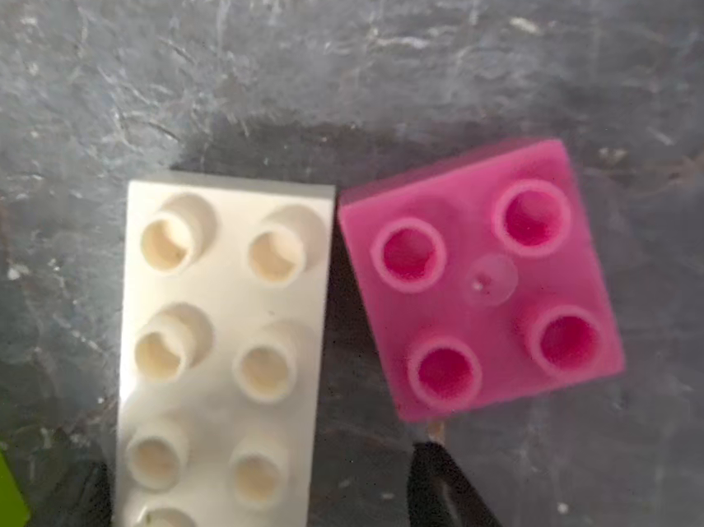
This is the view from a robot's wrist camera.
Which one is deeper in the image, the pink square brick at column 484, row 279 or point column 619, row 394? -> Point column 619, row 394.
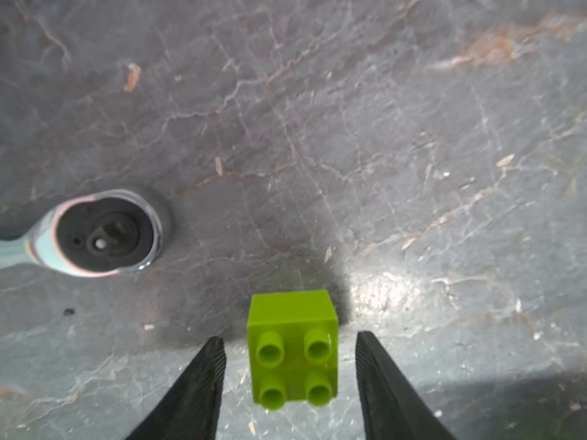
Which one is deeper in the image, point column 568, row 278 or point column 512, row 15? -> Point column 568, row 278.
